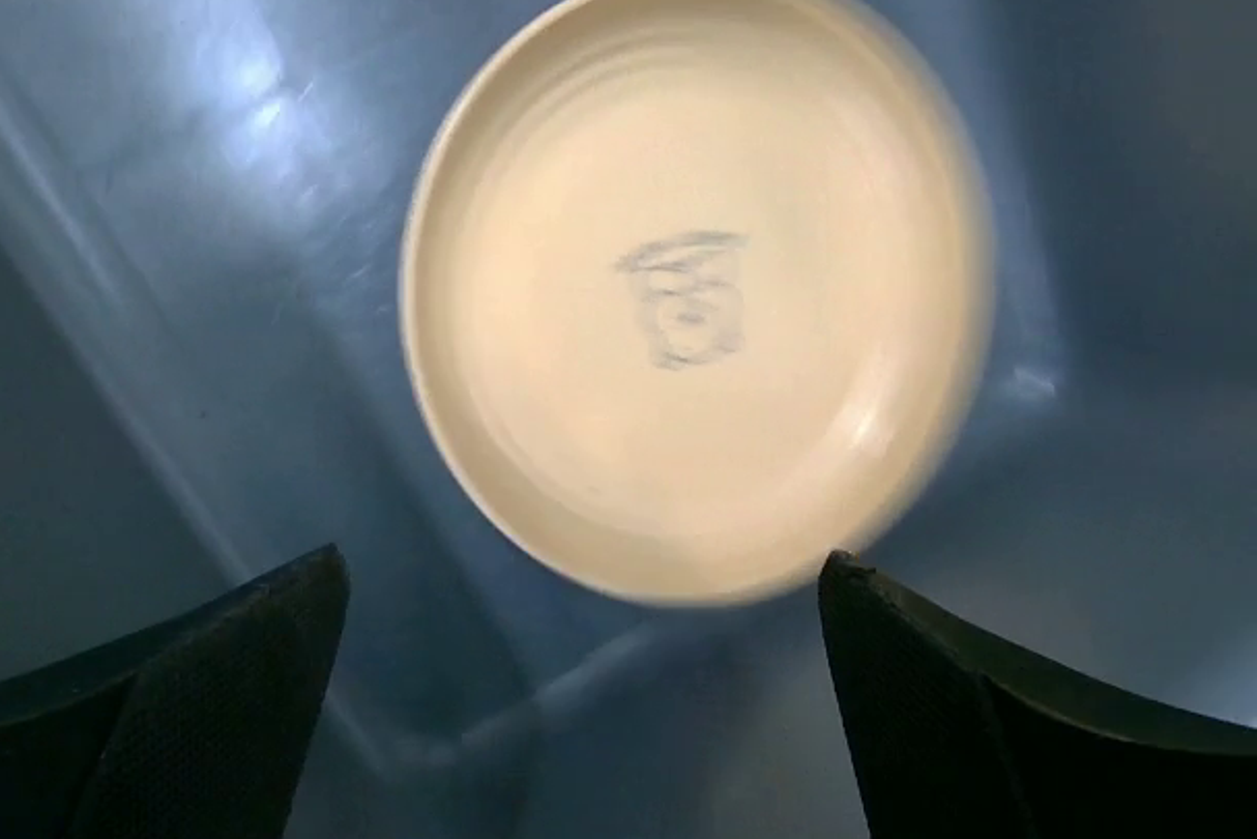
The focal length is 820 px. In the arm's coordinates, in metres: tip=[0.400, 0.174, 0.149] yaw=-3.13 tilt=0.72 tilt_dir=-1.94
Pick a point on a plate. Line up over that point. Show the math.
Plate: pixel (698, 303)
Spot straight below the gripper: (481, 446)
Offset right in the image ≈ 0.081 m
Offset up in the image ≈ 0.045 m
Image right, in the arm's axes = (cos(yaw), sin(yaw)) = (cos(-3.13), sin(-3.13)) = (-1.000, -0.012)
Image up, in the arm's axes = (-sin(yaw), cos(yaw)) = (0.012, -1.000)
Move = offset right × image right + offset up × image up = 0.081 × (-1.000, -0.012) + 0.045 × (0.012, -1.000) = (-0.080, -0.046) m
New position = tip + move = (0.400, 0.174) + (-0.080, -0.046) = (0.320, 0.128) m
Length of the move = √((-0.080)² + (-0.046)²) = 0.092 m
Lined up to begin with (within 0.02 m)? 0.092 ≥ 0.02, so no
